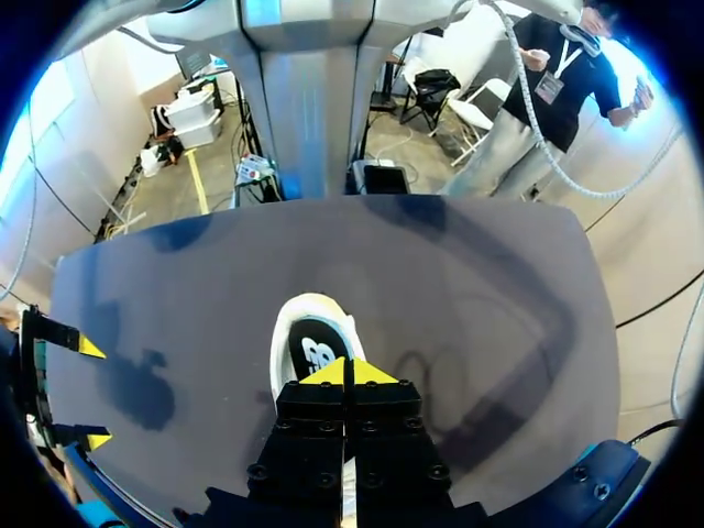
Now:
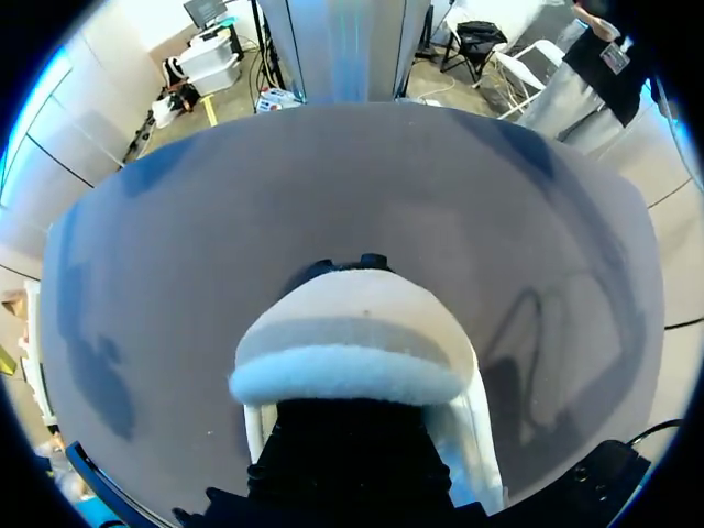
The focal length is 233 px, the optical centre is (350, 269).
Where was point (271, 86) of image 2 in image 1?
[250, 152]
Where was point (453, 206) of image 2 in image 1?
[360, 261]
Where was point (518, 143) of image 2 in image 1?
[417, 209]
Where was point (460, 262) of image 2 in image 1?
[362, 291]
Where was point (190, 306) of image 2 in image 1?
[217, 320]
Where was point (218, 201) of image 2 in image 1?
[231, 262]
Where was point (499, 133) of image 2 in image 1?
[402, 205]
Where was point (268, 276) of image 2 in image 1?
[263, 303]
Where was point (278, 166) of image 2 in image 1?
[265, 243]
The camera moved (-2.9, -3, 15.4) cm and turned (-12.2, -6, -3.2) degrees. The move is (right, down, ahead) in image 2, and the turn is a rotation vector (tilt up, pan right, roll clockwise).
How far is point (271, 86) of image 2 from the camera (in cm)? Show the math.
Same point in image 1: (250, 152)
Lens distortion: too large to triangulate
Depth ~ 70.3 cm
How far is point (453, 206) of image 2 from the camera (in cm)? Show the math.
Same point in image 1: (360, 261)
Lens distortion: too large to triangulate
Depth ~ 16.4 cm
